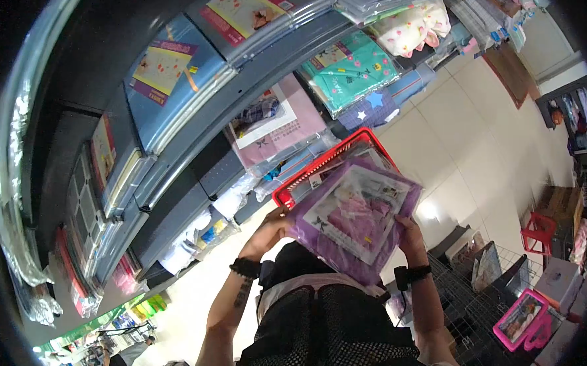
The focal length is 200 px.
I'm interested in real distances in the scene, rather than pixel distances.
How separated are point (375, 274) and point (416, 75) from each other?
1172 millimetres

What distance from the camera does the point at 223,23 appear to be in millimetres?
292

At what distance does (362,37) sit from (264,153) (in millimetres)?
550

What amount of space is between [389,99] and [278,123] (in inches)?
22.90

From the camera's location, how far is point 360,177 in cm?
60.7

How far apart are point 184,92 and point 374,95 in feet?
2.52

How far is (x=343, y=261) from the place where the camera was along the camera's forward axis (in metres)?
0.44

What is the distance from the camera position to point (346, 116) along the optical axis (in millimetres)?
870

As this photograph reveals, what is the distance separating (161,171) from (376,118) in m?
0.86

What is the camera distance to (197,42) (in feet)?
0.99

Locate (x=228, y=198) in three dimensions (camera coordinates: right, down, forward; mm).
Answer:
(-331, 78, 1000)

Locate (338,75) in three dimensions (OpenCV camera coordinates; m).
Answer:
(0.139, -0.336, 0.562)

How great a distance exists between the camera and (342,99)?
1.884ft

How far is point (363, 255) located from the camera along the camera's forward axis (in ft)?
1.47

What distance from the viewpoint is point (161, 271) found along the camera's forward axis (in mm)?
1196

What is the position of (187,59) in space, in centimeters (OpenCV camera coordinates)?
(-20.6, -23.8, 30.2)

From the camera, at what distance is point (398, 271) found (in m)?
0.45
